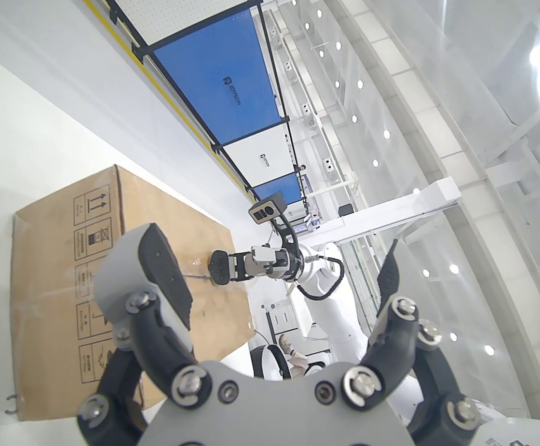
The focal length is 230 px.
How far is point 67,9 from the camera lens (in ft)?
4.316

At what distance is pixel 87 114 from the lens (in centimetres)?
129.5

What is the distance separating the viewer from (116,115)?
1541mm

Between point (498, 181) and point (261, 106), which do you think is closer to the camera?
point (261, 106)

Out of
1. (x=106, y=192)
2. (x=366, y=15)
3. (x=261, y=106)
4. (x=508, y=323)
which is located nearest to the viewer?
(x=106, y=192)

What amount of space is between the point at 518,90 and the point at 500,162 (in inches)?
50.23

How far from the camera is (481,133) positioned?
12.144ft

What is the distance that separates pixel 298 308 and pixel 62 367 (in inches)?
70.15

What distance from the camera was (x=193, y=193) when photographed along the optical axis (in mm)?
2342

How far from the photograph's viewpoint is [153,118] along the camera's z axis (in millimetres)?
1989

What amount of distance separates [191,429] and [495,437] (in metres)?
0.514

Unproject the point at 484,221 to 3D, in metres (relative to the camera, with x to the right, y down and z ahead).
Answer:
(3.730, -0.034, 3.744)

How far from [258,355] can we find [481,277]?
4.610m

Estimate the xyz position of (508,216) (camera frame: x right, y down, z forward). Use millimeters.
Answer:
(4027, -117, 3542)

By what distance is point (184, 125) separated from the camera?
2.546 metres

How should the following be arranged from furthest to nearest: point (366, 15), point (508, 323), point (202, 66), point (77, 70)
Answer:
1. point (366, 15)
2. point (508, 323)
3. point (202, 66)
4. point (77, 70)

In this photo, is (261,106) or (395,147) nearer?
(261,106)

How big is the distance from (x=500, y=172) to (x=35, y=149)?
541.0 centimetres

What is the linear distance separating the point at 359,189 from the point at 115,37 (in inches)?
241.50

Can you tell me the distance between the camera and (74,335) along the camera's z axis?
209 mm

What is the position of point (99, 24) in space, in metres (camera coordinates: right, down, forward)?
(-1.225, -1.414, 1.577)

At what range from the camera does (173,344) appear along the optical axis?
6.7cm

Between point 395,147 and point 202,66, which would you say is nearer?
point 202,66
